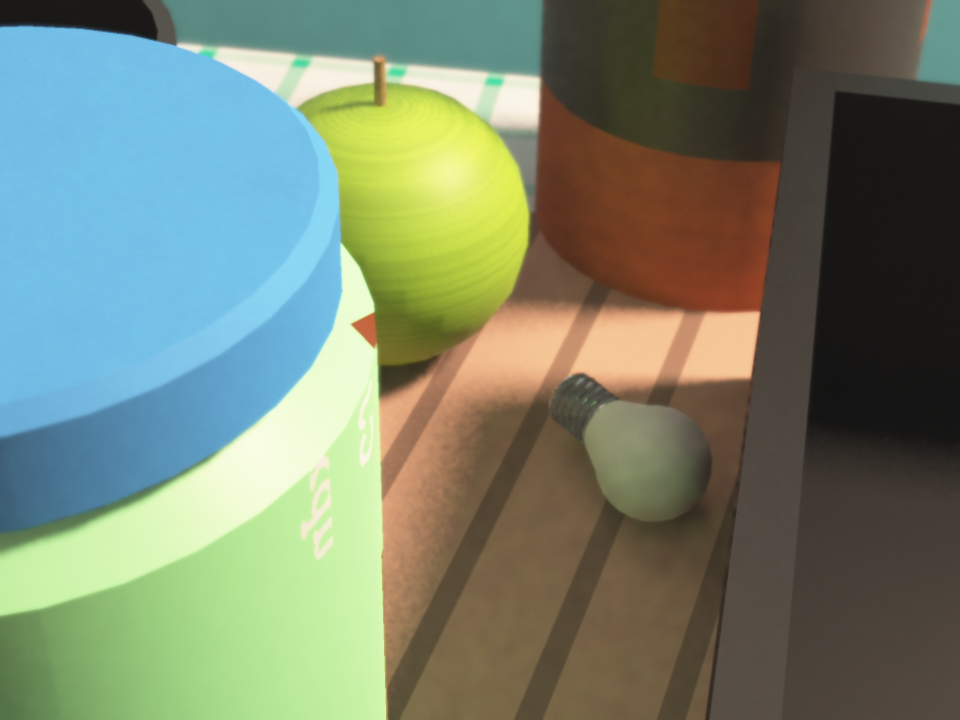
> How far do you reckon the spot at 450,104 is from the bulb at 635,449 in cm? Leave out the unit.
8.6
> Given 20 cm, is the bulb at 635,449 nearer the camera than that?
no
> What is the Euclidean distance between the spot at 89,188 and the spot at 390,106 in cm? Leave out the unit.
16.7
> In terms of distance to the camera, which is greater: the spot at 923,350 or the spot at 111,497?
spot at 923,350
> Depth estimate for the spot at 474,599, please. Answer in cm. Leave out the unit.
30.6
> Which is closer to where the photo was taken from, the spot at 536,498 or the spot at 89,188?
spot at 89,188
> Report the point-to-point distance between the spot at 111,497 and the spot at 474,599. Answer in cm. Leave out the unit.
15.8
